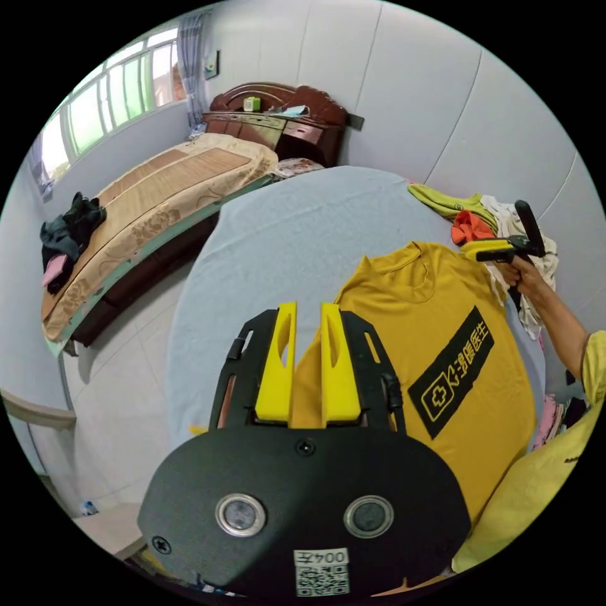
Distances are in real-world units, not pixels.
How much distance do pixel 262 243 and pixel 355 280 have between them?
0.18 meters

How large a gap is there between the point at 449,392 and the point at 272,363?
12.78 inches

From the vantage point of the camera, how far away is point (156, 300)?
1.03 metres

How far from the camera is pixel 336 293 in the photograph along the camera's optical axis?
281 mm

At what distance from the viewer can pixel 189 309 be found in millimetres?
240

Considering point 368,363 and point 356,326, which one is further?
point 356,326

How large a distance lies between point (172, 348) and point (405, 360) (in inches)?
13.80

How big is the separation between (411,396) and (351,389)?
230 millimetres

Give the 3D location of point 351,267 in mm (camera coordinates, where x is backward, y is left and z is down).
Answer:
(-307, -80, -73)

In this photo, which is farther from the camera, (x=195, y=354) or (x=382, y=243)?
(x=382, y=243)

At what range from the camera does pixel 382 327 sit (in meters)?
0.26

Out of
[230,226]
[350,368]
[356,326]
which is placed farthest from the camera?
[230,226]

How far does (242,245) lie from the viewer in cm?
30.0

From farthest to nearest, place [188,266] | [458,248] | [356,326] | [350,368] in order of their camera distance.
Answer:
[188,266] > [458,248] > [356,326] > [350,368]

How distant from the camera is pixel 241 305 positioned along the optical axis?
9.97 inches

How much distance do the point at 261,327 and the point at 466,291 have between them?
47.2 cm

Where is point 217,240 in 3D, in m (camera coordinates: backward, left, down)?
(-0.300, 0.170, -0.129)

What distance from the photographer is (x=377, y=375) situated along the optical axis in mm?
75

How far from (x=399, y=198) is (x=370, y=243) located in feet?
0.97

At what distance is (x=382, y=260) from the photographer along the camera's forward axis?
31.8 cm

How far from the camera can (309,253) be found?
308 millimetres

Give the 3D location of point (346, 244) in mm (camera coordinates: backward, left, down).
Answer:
(-331, -77, -124)

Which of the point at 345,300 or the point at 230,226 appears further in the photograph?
the point at 230,226
